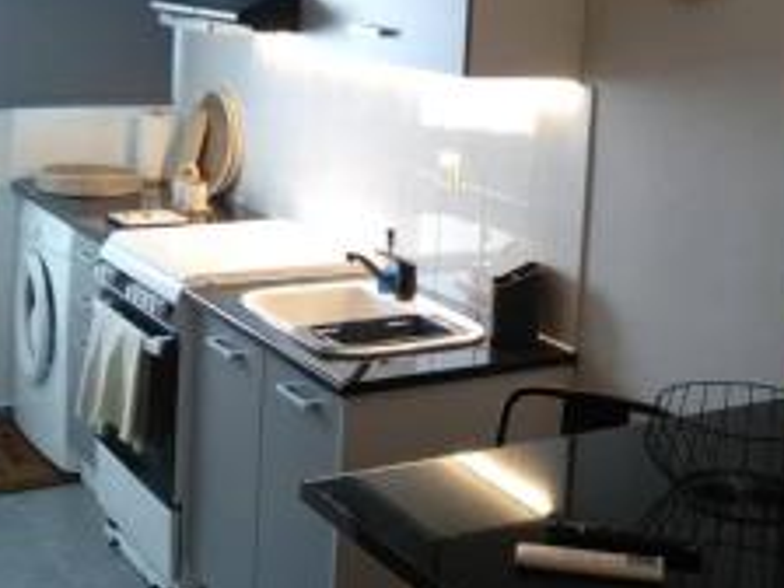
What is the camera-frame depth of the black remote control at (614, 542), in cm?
192.4
